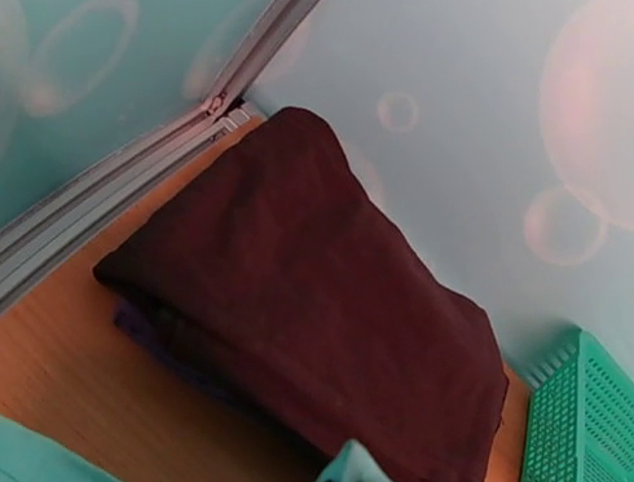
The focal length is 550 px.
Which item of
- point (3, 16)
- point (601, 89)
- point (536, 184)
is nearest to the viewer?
point (3, 16)

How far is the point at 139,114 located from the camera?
49.0 centimetres

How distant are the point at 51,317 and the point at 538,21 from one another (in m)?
0.506

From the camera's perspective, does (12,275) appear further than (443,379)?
No

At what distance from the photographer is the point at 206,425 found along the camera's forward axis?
1.207 ft

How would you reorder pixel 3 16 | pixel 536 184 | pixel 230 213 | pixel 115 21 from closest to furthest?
pixel 3 16 < pixel 115 21 < pixel 230 213 < pixel 536 184

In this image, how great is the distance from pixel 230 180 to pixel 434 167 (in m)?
0.258

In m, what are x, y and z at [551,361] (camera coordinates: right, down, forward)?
(0.314, 0.162, 0.671)

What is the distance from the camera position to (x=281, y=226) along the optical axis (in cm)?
45.1

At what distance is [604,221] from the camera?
21.81 inches

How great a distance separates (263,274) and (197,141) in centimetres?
20.0

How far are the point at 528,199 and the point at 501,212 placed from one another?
0.119 ft

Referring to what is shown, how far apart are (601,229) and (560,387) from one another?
7.44 inches

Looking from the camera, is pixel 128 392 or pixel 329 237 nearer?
pixel 128 392

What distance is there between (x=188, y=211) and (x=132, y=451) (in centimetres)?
18.6

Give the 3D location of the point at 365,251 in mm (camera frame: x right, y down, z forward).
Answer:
(42, 9, 476)

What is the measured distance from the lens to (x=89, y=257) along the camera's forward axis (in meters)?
0.381

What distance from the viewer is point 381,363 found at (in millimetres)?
425

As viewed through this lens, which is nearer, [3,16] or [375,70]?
[3,16]

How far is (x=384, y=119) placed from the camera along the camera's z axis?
60.0cm

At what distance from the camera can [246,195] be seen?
0.447 meters

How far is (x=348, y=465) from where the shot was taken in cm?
8.9

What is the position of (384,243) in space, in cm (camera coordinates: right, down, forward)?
(6.1, 0.2, 49.1)
